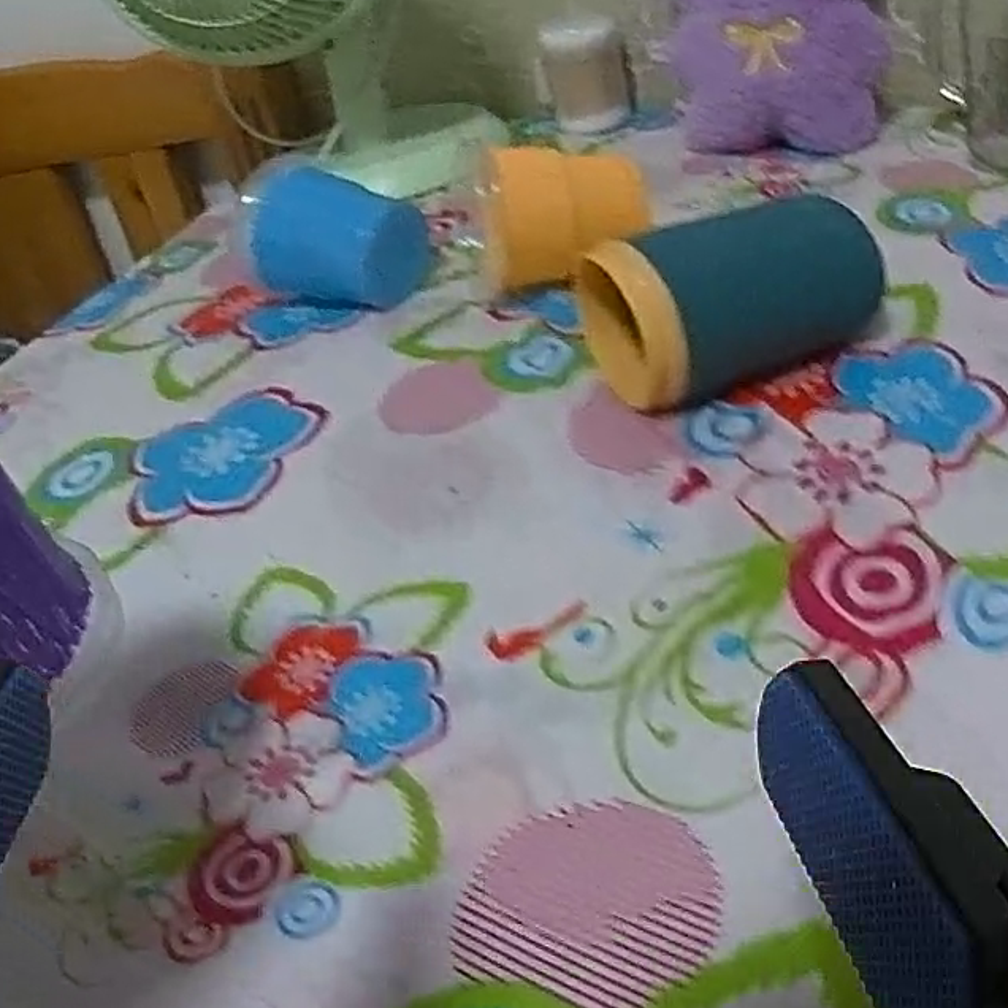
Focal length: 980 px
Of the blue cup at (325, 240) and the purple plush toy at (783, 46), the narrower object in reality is the blue cup.
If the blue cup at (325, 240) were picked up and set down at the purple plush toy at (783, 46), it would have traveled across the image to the right.
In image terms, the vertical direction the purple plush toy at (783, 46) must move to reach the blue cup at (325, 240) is down.
